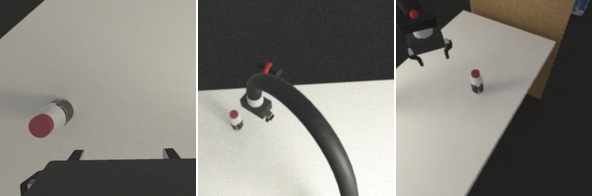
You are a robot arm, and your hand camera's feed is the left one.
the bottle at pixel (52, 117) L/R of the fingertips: Left.
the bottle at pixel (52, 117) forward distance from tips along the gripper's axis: 123 mm.
